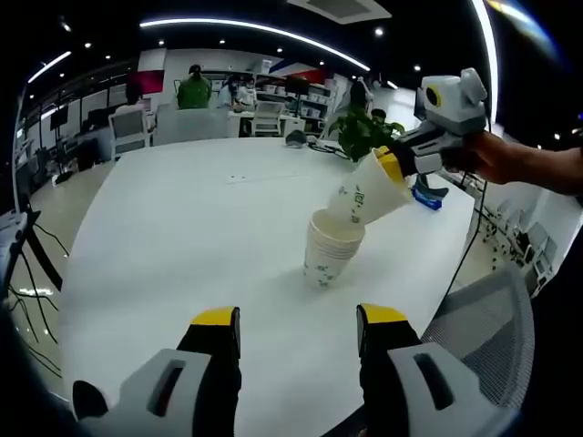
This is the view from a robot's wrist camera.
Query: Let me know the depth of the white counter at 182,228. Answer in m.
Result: 0.342 m
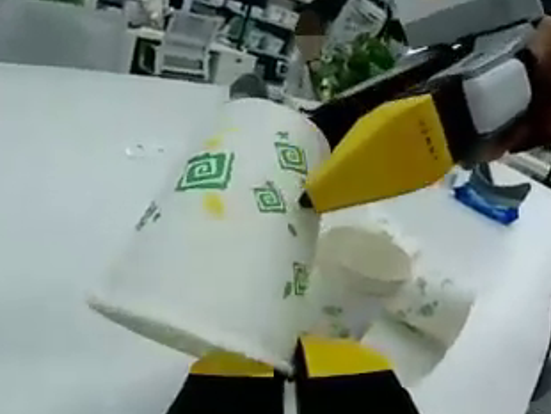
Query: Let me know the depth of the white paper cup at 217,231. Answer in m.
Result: 0.099 m
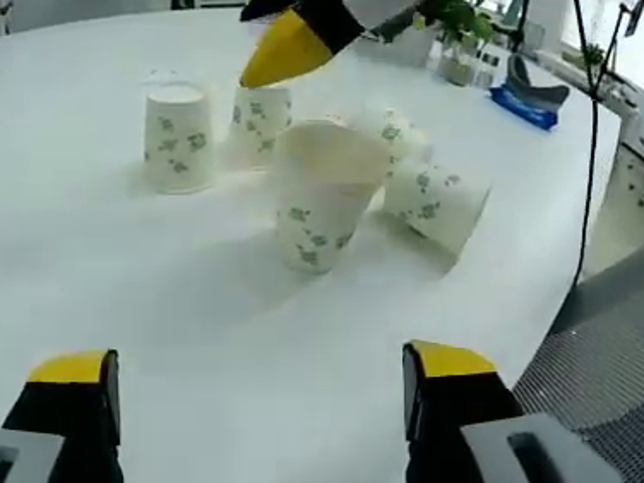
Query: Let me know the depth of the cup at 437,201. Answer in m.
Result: 0.293 m
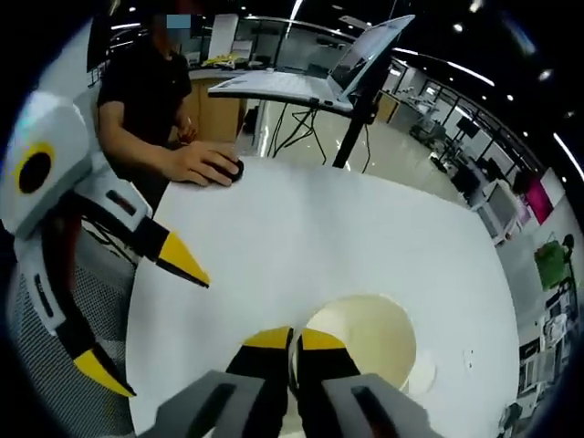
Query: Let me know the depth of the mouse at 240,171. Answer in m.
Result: 0.319 m
